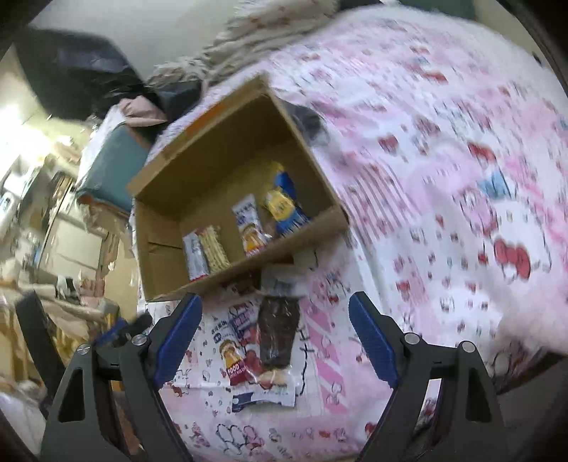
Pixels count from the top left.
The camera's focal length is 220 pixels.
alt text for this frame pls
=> Black gripper fingers reaching toward small packets in and around an open cardboard box.
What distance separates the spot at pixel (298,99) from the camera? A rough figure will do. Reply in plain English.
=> Looking through the camera, the spot at pixel (298,99) is about 0.40 m away.
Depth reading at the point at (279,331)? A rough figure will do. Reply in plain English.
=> The range from the camera to the point at (279,331) is 0.24 m.
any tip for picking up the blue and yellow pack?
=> Come in from the open side and pinch it gently so the wrapper doesn't get crushed.
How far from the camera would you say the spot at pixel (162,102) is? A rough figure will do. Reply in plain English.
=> The spot at pixel (162,102) sits 0.74 m from the camera.
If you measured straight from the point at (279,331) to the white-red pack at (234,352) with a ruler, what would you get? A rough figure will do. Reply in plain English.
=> The straight-line distance between the point at (279,331) and the white-red pack at (234,352) is 0.07 m.
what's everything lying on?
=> a white and pink floral sheet
